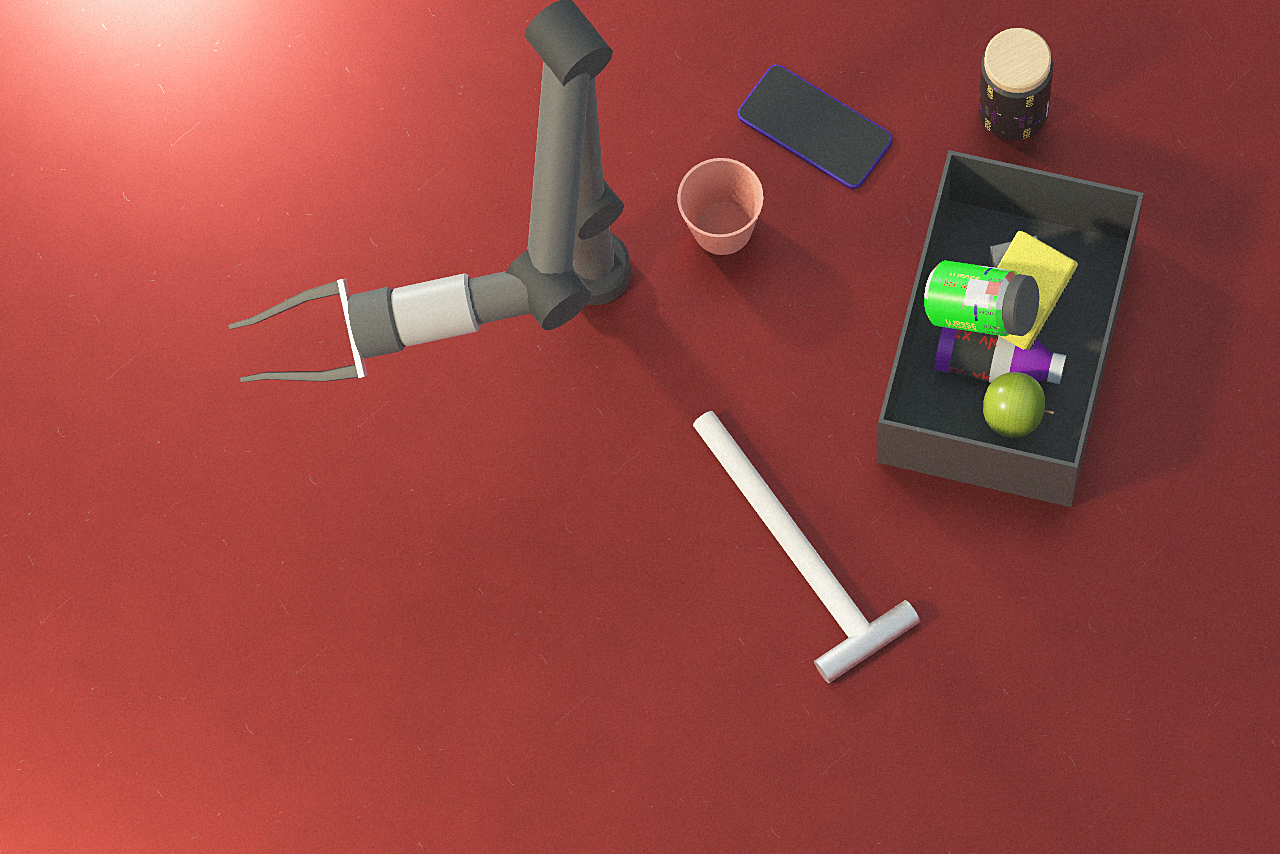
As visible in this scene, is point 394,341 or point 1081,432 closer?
point 394,341

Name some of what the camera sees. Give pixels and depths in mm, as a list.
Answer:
- hammer [808,561]: 4096 mm
- bottle [994,357]: 4126 mm

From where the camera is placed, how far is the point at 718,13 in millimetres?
4334

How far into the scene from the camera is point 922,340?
419.4 cm

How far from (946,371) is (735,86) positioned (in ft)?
1.30

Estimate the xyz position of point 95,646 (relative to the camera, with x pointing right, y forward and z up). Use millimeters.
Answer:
(-547, 4130, -221)

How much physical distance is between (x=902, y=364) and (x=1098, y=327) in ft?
0.71

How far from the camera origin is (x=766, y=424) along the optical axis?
4175 millimetres

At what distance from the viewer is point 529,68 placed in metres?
4.32

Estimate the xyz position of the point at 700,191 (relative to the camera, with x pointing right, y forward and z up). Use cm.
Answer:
(6.2, 422.5, 24.2)

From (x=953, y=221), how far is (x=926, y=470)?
0.28 metres

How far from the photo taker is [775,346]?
165.47 inches

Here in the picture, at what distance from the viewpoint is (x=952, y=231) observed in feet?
13.89

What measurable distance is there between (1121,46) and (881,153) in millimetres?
280

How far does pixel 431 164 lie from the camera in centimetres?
429.1

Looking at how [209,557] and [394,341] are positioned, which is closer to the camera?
[394,341]

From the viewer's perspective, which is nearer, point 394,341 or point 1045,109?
point 394,341

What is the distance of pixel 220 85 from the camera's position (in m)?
4.33
